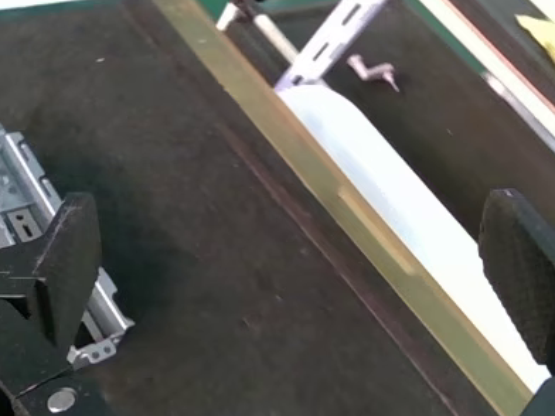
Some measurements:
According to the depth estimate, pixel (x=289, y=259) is 399 mm from the camera.
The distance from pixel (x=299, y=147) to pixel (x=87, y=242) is 317 mm.
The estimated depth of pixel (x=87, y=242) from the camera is 147 mm.
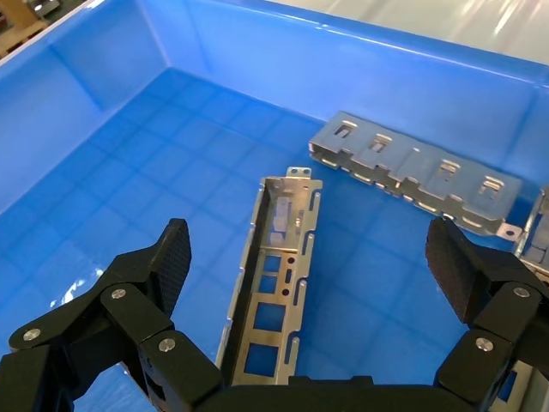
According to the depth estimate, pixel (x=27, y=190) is 271 mm from the camera.
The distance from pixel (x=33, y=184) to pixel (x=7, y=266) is 63 mm.
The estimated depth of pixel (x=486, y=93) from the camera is 176 mm.
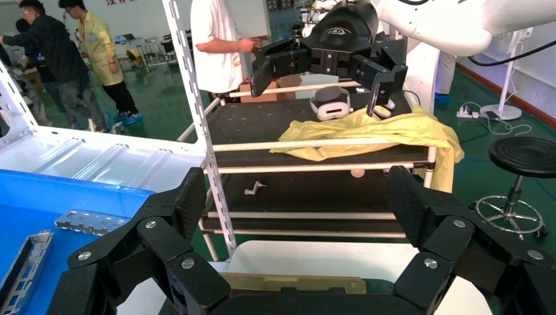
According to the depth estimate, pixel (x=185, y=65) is 547 mm from the camera.
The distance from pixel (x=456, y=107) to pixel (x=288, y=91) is 2961 mm.
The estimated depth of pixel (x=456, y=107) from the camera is 3609 mm.
